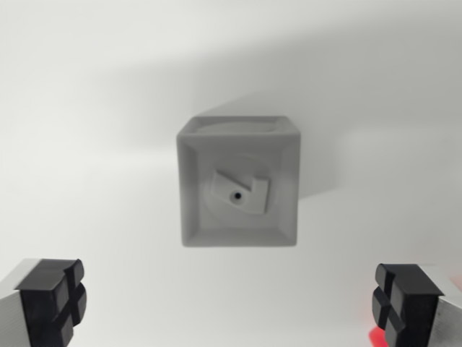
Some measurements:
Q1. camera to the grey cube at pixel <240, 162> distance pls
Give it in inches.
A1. 6.4 in

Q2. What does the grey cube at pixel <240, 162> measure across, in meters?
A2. 0.053 m

